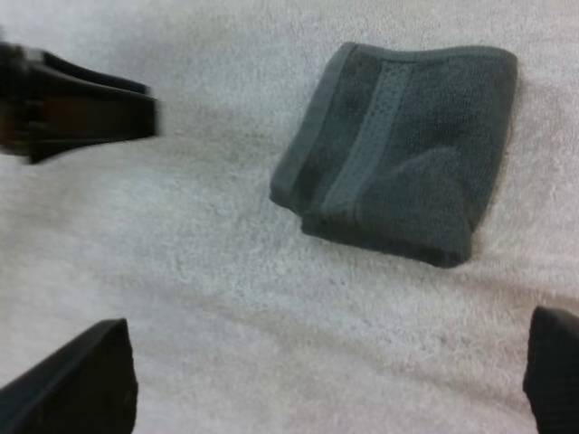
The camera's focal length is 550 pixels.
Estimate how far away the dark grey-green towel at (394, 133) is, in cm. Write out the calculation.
Actual size ≈ 15.5 cm
Opposite edges: (367, 248), (414, 52)
Size in the image = √((414 − 367)² + (248 − 52)²) = 202 px
Depth = focal length × actual size ÷ size in the image = 550 × 15.5 ÷ 202 = 42.2 cm
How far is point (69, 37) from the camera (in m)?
0.60
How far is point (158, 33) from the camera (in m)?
0.55
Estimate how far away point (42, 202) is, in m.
0.56
